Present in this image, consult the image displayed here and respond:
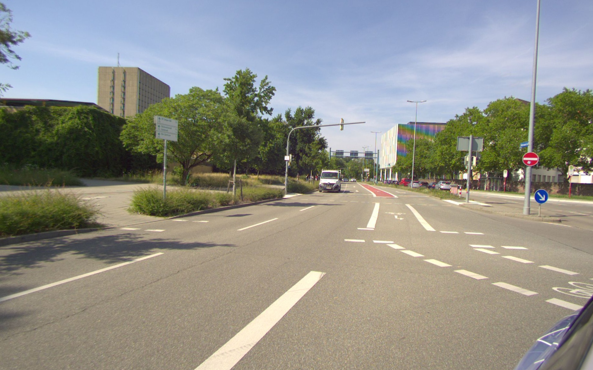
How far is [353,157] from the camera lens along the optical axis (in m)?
72.1

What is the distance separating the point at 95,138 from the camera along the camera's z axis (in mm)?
27005

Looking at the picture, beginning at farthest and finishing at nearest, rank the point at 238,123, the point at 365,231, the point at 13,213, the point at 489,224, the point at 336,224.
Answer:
the point at 238,123 > the point at 489,224 > the point at 336,224 > the point at 365,231 > the point at 13,213

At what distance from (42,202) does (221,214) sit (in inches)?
222

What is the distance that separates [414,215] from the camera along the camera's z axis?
45.6ft

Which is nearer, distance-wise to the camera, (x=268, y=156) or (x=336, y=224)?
(x=336, y=224)

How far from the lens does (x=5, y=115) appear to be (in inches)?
1050

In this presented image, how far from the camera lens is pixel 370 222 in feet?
36.2

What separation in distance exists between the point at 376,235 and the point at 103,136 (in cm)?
2742

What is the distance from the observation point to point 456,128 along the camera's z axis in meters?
77.1

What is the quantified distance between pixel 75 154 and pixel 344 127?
22137 millimetres

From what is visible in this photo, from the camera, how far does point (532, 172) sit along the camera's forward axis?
75.6m

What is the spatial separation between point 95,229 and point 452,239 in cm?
904

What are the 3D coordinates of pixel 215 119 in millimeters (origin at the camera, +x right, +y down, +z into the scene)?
(-6527, -5098, 25552)

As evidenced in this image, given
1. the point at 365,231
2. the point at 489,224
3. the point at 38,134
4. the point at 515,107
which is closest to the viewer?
the point at 365,231

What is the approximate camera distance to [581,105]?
4819 cm

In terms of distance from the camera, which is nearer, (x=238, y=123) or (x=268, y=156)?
(x=238, y=123)

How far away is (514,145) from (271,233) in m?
60.3

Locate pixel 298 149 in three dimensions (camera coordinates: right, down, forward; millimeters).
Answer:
(405, -8510, 78730)

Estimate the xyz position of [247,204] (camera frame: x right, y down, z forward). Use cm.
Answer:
(-247, 93, 1610)

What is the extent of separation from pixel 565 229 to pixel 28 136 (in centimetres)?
3576

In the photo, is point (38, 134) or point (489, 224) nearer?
point (489, 224)

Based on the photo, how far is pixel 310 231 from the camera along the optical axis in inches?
347
